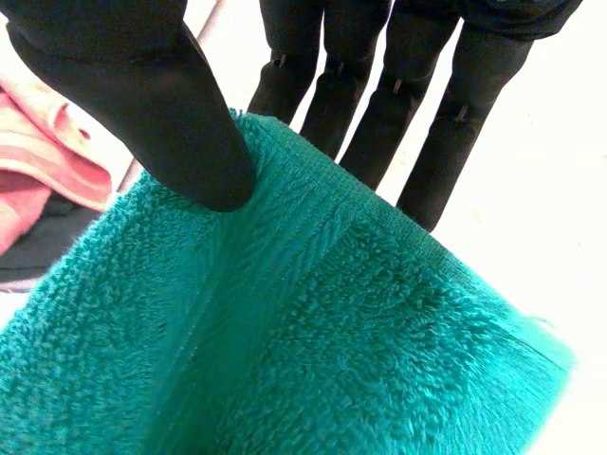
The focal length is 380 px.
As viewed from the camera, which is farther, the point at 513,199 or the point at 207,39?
the point at 207,39

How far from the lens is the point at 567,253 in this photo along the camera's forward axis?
55.7 cm

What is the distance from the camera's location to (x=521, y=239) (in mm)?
585

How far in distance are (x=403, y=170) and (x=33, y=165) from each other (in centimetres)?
57.8

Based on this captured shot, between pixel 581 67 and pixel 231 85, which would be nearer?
pixel 581 67

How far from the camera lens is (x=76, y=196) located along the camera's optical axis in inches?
22.18

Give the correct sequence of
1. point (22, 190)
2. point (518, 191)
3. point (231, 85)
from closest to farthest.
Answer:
point (22, 190) < point (518, 191) < point (231, 85)

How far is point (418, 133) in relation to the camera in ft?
2.214

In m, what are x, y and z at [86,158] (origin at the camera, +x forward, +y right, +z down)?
(0.592, -0.340, -0.105)

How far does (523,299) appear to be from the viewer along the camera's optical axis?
577 mm

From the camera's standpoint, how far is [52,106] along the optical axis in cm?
56.8

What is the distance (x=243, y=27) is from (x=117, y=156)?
16.52 inches

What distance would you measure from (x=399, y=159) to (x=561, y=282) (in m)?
0.321

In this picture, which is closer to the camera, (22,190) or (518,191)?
(22,190)

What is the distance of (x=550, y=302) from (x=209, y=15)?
0.957 m

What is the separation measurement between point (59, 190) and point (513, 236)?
0.690 m

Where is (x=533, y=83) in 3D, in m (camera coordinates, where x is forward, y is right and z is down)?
(0.597, 0.377, -0.227)

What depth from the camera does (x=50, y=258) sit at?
0.492 m

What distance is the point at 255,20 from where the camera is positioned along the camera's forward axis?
33.89 inches

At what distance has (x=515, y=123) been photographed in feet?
1.980

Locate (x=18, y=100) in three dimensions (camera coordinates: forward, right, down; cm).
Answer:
(55.0, -41.9, -18.5)

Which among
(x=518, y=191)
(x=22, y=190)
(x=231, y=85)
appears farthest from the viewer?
(x=231, y=85)

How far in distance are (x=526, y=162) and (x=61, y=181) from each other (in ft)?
2.332
